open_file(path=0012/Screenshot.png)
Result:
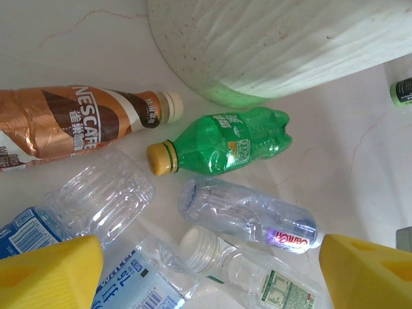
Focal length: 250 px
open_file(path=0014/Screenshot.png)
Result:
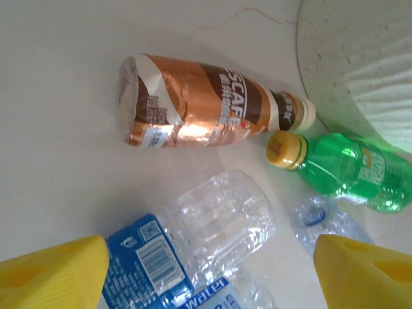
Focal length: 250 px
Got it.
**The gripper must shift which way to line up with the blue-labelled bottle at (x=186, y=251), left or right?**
left

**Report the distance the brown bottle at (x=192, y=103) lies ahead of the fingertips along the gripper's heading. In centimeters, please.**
roughly 7.9 centimetres

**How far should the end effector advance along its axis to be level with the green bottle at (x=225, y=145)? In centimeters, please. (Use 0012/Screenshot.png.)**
roughly 14.8 centimetres

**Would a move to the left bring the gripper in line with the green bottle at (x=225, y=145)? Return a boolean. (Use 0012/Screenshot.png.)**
false

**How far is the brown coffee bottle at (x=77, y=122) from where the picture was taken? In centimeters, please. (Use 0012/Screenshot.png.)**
roughly 18.4 centimetres

